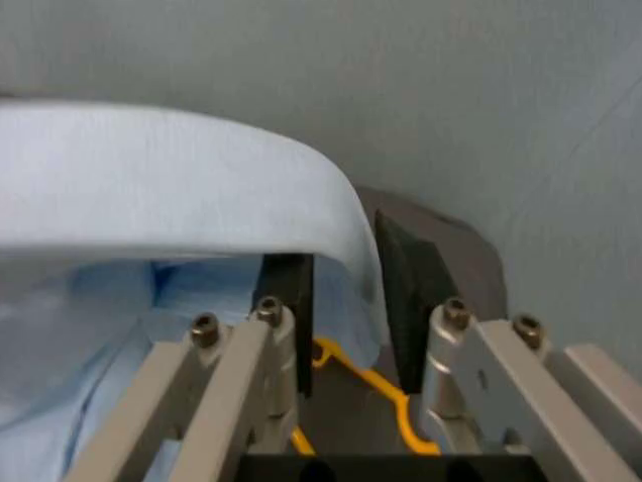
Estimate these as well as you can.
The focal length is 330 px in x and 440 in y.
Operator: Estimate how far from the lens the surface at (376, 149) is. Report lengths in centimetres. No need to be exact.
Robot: About 42 centimetres
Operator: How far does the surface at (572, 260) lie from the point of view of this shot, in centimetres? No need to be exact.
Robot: About 35 centimetres
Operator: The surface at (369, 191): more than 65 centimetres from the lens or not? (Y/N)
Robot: N
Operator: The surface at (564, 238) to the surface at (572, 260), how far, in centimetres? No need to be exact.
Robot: About 2 centimetres
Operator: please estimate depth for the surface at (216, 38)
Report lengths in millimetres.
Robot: About 350 millimetres
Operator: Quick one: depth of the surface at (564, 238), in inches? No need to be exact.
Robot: About 14 inches
